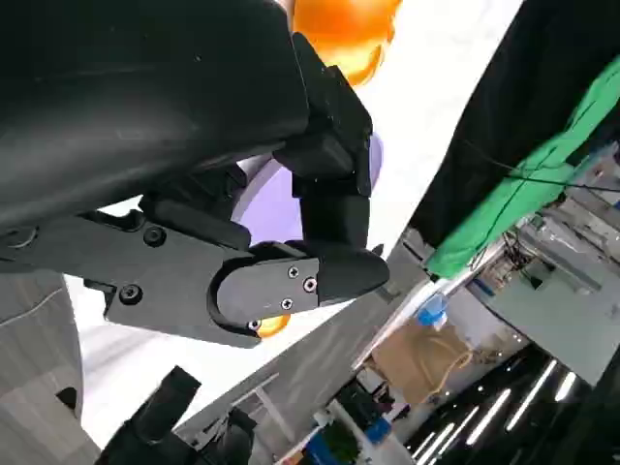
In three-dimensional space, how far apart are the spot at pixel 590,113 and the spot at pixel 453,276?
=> Close to 45.4 cm.
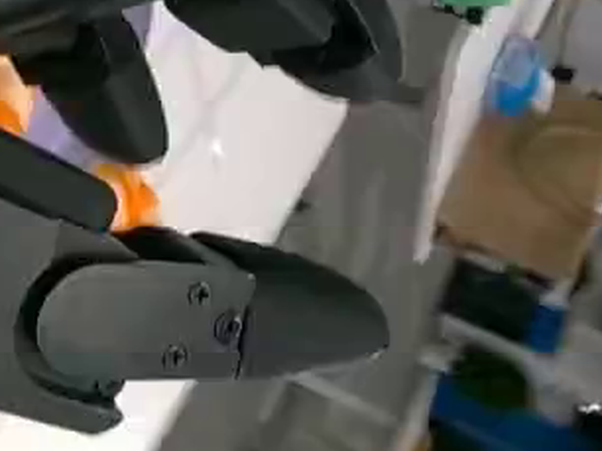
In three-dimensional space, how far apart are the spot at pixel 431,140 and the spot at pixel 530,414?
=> Close to 417.1 cm.
